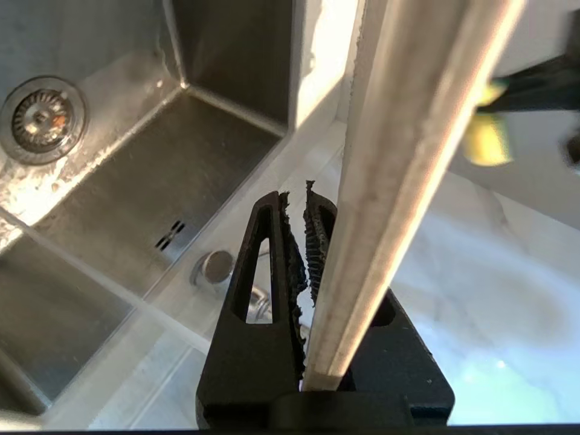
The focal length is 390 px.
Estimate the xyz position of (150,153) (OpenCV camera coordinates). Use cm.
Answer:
(-21.4, -9.9, 57.9)

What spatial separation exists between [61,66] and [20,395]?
0.378 m

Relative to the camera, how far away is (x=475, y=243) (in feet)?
2.142

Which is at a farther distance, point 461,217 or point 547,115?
point 461,217

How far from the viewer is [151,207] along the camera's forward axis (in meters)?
0.536

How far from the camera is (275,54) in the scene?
20.46 inches

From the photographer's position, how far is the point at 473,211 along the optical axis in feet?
2.256

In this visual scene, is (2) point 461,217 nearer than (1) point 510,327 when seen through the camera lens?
No

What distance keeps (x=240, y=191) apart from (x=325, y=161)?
0.219 metres

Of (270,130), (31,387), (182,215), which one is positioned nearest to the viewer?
(31,387)

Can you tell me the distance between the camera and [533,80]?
31.0 centimetres

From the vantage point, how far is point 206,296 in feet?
1.726

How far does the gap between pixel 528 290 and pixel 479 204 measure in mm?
160

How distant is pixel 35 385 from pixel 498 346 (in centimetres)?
59.7

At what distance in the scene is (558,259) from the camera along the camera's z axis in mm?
644

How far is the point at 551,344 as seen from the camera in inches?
22.56

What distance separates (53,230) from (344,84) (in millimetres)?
525

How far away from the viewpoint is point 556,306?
602 millimetres

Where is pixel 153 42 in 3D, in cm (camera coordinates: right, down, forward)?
(-19.9, -25.5, 55.0)

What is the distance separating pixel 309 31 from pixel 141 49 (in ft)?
0.790

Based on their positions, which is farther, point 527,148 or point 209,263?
point 527,148

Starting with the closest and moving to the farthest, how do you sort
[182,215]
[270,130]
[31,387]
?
[31,387]
[182,215]
[270,130]

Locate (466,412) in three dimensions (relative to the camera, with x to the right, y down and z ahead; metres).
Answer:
(0.227, 0.253, 0.520)
